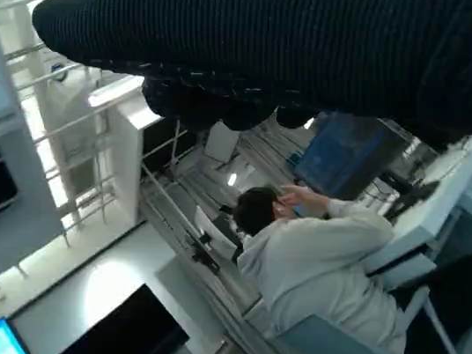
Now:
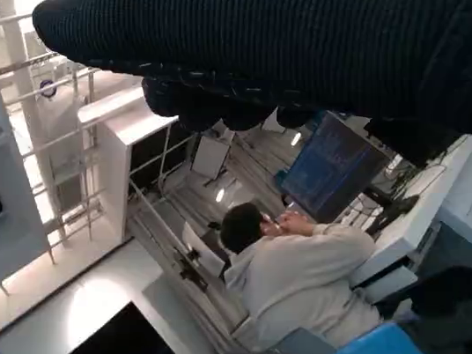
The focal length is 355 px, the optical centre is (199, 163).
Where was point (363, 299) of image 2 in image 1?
[380, 287]
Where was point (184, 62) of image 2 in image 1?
on the gripper
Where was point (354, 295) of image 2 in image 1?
[372, 282]
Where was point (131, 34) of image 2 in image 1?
on the gripper
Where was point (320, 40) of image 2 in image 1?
on the gripper
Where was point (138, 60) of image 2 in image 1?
on the gripper
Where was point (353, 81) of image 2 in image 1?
on the gripper
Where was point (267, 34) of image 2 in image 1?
on the gripper
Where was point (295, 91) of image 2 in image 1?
on the gripper
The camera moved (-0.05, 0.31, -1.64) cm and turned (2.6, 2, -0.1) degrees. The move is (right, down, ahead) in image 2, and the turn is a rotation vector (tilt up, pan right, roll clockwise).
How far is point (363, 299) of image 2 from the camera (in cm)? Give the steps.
Same point in image 1: (380, 287)
Lens distortion: small
Without the rotation = (380, 287) rotated by (-2.6, -2, 0.1) degrees = (367, 303)
Disparity in x = 367 - 363 = 4 px, too small to triangulate
Depth by eye ≈ 108.9 cm
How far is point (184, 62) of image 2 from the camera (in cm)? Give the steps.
Same point in image 1: it moves with the camera, so can't triangulate
Depth by eye ≈ 7.4 cm
